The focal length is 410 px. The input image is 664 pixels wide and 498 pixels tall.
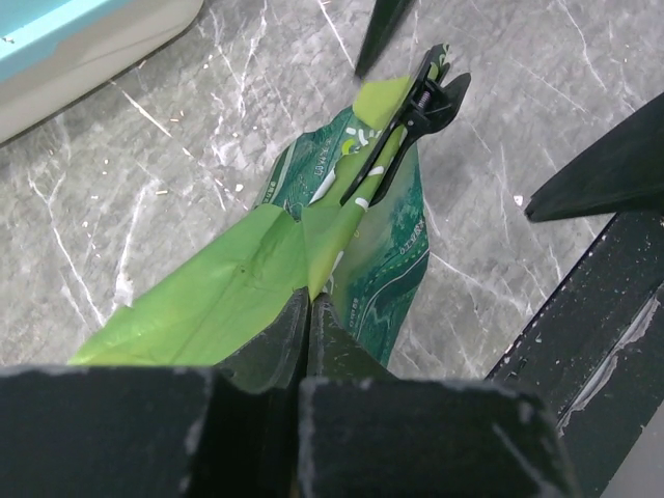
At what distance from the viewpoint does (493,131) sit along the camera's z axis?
1.215 feet

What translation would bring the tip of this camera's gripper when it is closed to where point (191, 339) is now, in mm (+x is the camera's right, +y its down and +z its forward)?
(-50, 18, 14)

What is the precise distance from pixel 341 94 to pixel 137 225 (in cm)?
21.1

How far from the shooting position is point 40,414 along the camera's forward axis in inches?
1.25

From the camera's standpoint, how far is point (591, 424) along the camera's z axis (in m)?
0.317

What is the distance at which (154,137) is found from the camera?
349mm

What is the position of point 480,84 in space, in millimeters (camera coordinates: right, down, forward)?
(141, -157, 379)

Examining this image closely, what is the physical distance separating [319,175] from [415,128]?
6.3 cm

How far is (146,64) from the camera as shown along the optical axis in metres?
0.363

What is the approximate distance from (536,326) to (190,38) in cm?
39.8

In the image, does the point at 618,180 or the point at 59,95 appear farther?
the point at 59,95

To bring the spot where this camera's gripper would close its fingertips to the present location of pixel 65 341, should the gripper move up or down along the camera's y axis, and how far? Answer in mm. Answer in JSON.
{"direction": "down", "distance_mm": 52}

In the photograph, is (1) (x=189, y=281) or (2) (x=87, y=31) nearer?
(1) (x=189, y=281)

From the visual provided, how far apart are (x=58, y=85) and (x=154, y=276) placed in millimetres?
167

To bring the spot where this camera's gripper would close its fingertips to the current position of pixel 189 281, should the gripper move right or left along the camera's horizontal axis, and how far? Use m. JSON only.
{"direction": "left", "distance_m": 0.056}

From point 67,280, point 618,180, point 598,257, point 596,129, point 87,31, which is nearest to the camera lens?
point 618,180

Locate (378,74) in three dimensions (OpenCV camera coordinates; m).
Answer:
(0.044, -0.165, 0.376)

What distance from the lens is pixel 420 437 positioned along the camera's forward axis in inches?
1.21

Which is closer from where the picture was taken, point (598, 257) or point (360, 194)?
point (360, 194)

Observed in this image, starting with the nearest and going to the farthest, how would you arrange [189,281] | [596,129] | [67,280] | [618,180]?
[618,180], [189,281], [67,280], [596,129]

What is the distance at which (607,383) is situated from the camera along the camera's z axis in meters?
0.325

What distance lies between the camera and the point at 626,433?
317mm

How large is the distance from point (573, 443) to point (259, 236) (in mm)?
300

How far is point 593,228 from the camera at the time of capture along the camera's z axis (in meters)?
0.357

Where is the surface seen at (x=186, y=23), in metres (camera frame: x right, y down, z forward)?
(-0.128, -0.203, 0.358)

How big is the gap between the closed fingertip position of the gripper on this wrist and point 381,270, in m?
0.074

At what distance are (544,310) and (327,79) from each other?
0.278 meters
